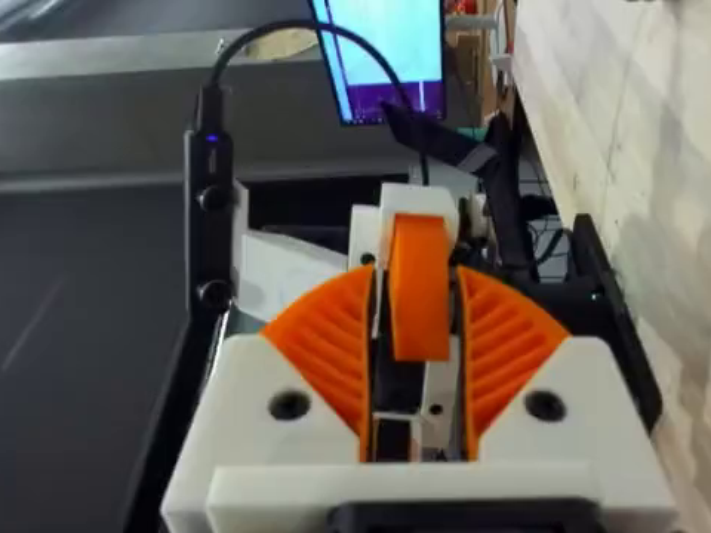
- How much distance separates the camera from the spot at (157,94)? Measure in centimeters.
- About 247.7 centimeters
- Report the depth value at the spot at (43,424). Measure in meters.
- About 2.286 meters
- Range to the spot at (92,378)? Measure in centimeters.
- About 238.6 centimeters
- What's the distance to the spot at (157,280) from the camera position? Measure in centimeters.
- About 264.2 centimeters
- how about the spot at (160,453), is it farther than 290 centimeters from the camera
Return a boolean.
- False
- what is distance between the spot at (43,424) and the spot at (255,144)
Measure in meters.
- About 1.510 meters
